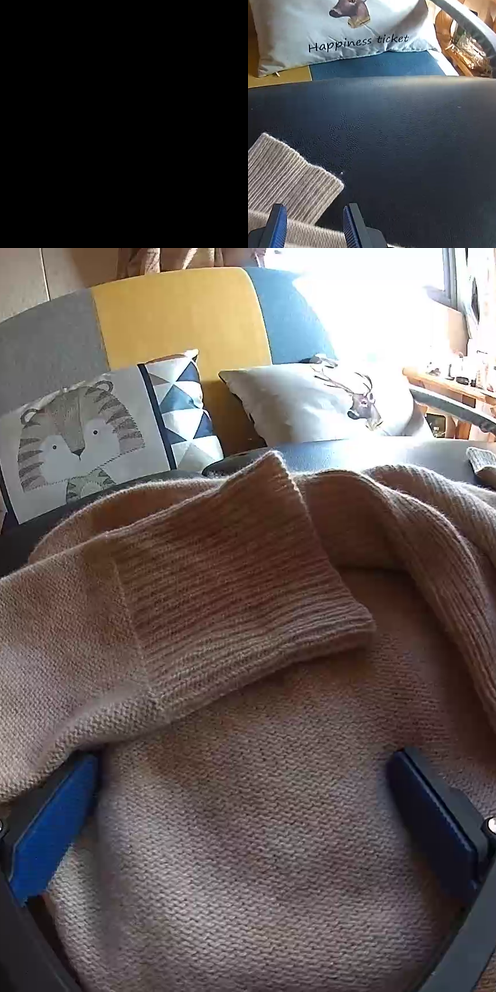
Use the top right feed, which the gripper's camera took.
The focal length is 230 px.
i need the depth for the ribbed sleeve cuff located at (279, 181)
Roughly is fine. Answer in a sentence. Relative to the camera, the ribbed sleeve cuff located at (279, 181) sits at a depth of 6 in.
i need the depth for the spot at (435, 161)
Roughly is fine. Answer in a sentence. Relative to the camera, the spot at (435, 161) sits at a depth of 8 in.
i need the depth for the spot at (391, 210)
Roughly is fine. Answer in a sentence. Relative to the camera, the spot at (391, 210) sits at a depth of 7 in.
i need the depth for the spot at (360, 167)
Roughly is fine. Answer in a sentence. Relative to the camera, the spot at (360, 167) sits at a depth of 8 in.
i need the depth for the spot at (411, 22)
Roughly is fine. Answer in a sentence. Relative to the camera, the spot at (411, 22) sits at a depth of 23 in.
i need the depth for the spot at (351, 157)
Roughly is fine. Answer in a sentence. Relative to the camera, the spot at (351, 157) sits at a depth of 8 in.
